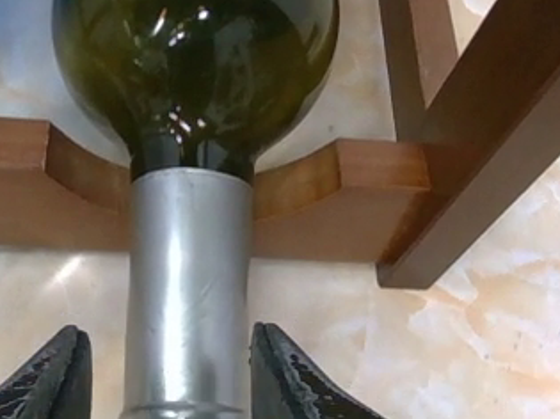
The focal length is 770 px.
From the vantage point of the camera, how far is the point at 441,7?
22.1 centimetres

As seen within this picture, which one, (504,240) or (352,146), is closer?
(352,146)

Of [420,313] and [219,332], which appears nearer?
[219,332]

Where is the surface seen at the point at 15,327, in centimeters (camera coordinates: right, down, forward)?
(-7.0, 3.1, 19.6)

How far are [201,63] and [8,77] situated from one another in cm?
8.9

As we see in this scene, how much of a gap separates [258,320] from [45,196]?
68 millimetres

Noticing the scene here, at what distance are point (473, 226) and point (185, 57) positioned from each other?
0.261 ft

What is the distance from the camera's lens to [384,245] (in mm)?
213

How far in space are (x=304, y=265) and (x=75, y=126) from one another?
80mm

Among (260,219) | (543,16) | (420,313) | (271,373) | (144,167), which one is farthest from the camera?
(420,313)

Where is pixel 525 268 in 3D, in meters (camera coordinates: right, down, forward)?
(0.072, 0.018, 0.236)

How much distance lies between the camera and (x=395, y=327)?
8.61 inches

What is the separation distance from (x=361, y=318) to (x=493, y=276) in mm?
44

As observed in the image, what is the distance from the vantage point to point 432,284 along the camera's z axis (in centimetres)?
22.2

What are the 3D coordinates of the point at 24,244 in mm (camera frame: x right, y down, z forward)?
(-69, 9, 201)

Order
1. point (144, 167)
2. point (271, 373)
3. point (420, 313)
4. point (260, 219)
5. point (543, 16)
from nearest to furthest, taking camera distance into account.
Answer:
point (271, 373) → point (543, 16) → point (144, 167) → point (260, 219) → point (420, 313)

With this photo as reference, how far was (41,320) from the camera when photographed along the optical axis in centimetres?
19.8

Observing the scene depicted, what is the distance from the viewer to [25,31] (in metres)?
0.241

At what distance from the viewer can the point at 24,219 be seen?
0.623 feet

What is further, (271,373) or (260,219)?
(260,219)

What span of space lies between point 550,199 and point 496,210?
75 millimetres

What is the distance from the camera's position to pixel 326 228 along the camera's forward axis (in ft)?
0.666

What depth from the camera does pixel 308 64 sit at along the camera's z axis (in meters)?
0.187
